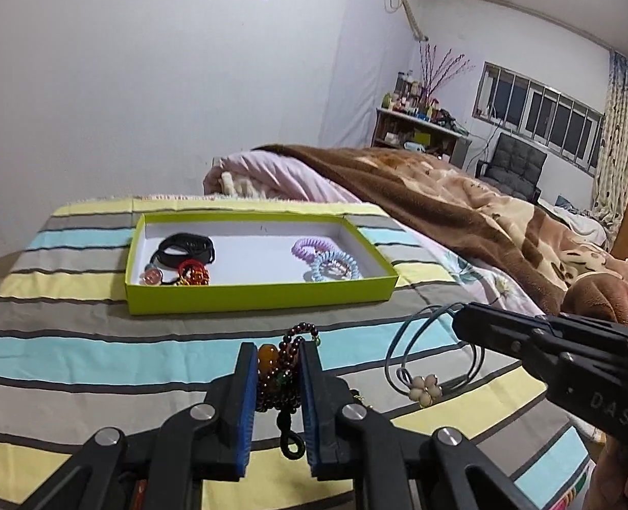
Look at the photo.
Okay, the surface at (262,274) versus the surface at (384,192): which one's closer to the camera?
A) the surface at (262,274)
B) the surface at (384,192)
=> A
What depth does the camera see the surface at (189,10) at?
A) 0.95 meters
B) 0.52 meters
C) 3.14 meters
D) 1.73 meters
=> A
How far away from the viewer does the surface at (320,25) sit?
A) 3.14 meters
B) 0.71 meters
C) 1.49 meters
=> C
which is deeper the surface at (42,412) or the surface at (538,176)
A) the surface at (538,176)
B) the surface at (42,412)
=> A
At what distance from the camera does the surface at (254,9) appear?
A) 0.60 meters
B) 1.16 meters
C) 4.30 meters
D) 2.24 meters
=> B
